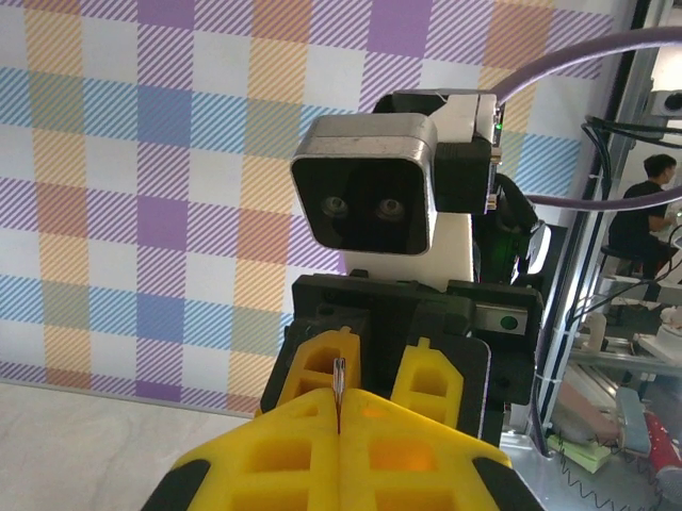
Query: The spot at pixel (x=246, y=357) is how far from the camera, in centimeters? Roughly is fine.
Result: It's 77 centimeters away.
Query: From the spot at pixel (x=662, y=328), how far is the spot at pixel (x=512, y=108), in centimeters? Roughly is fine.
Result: Looks like 91 centimeters.
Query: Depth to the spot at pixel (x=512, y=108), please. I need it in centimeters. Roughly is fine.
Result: I'd estimate 64 centimeters.
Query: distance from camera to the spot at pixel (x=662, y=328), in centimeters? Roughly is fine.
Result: Estimated at 114 centimeters.
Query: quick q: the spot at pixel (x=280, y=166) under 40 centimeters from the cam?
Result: No.
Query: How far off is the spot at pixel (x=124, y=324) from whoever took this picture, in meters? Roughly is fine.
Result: Roughly 0.76 meters.
